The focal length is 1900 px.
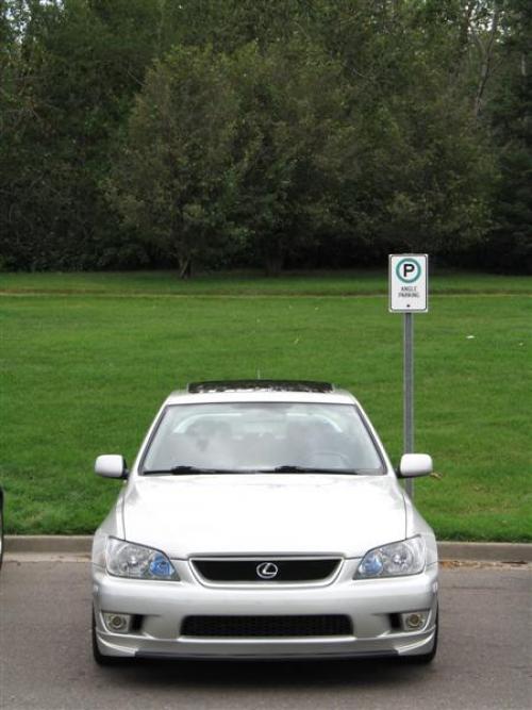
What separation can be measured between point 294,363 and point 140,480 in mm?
18661

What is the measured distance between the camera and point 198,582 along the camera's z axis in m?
9.09

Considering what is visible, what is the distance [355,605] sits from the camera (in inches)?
356

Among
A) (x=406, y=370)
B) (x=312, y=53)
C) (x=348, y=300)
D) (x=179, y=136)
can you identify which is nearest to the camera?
(x=406, y=370)

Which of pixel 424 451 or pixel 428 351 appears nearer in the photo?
pixel 424 451

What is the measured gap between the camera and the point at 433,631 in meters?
9.56

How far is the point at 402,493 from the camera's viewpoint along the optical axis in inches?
422

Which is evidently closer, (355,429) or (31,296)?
(355,429)

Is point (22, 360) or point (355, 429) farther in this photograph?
point (22, 360)

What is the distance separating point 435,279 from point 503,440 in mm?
52185

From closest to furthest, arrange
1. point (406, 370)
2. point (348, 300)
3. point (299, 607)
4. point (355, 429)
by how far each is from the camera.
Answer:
point (299, 607), point (355, 429), point (406, 370), point (348, 300)

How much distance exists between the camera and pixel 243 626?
9072mm

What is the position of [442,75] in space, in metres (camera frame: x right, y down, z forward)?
(7.22, -11.48, 78.06)

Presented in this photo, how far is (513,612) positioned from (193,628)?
3.62 metres

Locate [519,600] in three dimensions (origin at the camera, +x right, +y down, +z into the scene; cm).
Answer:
(169, 164, 1268)

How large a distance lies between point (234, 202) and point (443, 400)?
4345 cm

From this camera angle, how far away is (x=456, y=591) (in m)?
13.2

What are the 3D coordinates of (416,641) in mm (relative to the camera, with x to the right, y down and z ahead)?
(744, 1414, 9402)

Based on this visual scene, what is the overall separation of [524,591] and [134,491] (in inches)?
145

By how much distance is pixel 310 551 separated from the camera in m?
9.12

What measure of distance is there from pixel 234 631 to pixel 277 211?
64.0 meters

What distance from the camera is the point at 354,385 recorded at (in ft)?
87.0

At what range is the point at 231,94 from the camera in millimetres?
67717
